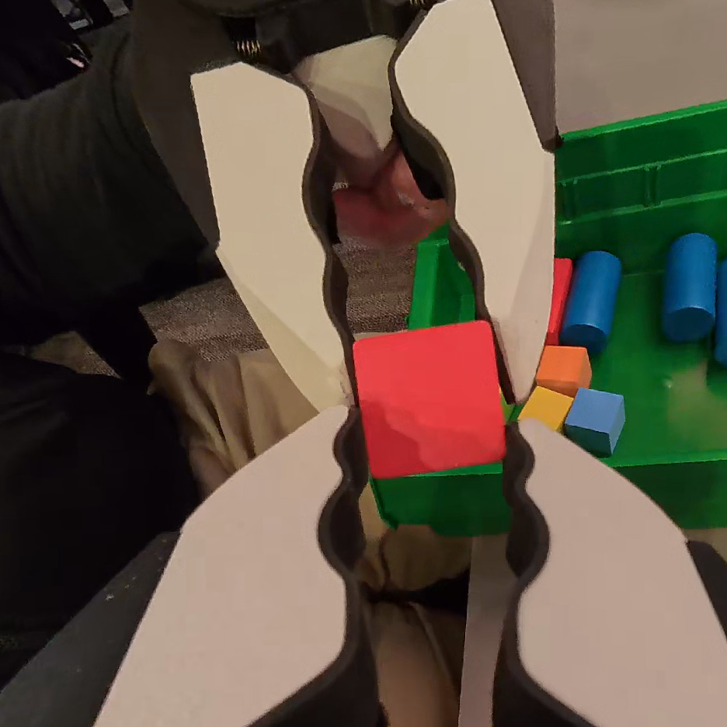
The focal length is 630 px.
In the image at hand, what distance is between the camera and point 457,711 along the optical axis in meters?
0.317

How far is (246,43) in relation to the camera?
0.560 feet

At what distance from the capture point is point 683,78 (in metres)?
0.535

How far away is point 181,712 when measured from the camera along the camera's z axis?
0.064 m

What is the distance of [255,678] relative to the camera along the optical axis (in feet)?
0.220

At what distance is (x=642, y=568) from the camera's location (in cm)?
7.9
